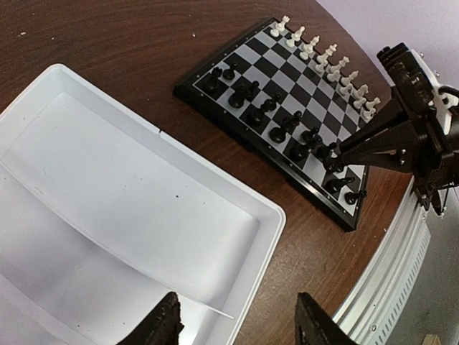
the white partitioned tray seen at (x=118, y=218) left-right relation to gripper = left
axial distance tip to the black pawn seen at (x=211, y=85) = 8.3 inches
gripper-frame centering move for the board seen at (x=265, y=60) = right 1.5 inches, then up 4.4 inches
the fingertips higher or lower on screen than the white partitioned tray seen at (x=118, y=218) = lower
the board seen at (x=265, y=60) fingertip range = 12.6 inches
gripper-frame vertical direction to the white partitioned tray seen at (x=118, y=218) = down
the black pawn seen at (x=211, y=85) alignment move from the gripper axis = left 1.2 inches, then up 3.0 inches
